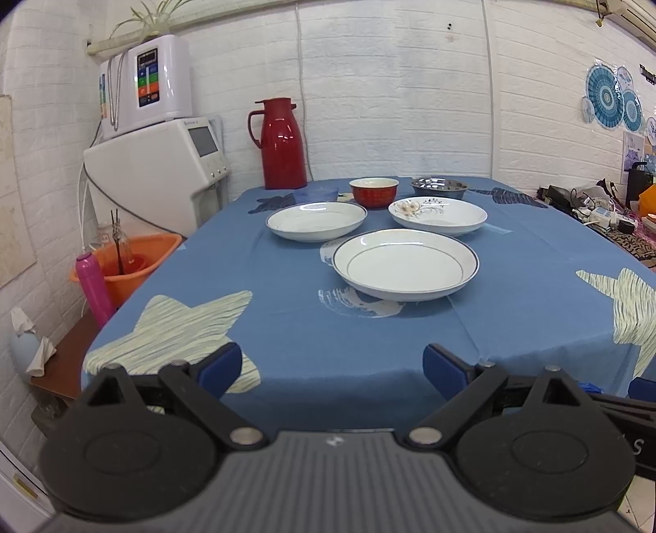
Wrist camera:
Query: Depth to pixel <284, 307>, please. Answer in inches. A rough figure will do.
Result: 13
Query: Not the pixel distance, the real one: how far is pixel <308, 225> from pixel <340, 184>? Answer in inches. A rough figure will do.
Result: 17
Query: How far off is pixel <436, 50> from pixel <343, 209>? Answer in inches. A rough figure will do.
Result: 30
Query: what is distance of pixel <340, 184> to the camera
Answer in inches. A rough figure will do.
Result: 37
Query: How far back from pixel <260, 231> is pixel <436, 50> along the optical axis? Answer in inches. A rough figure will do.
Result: 10
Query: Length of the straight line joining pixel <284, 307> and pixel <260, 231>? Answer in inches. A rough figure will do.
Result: 11
